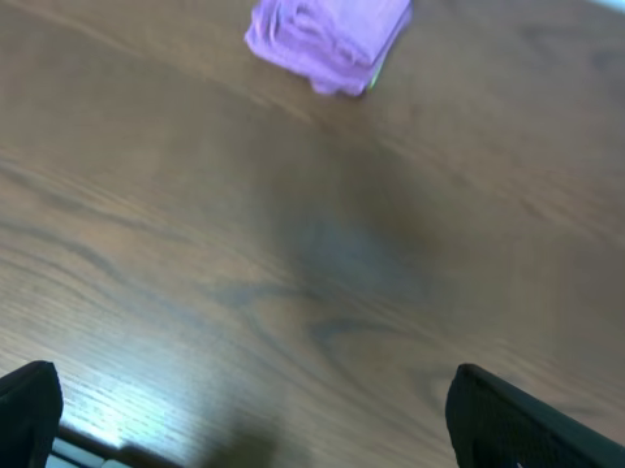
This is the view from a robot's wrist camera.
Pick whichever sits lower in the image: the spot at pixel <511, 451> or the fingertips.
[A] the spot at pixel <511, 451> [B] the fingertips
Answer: A
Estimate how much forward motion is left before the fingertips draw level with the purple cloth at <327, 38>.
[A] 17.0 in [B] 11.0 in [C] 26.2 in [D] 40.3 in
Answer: A
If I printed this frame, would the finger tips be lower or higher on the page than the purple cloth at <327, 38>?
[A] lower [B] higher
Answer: A
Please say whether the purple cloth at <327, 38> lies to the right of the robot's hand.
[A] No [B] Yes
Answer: B
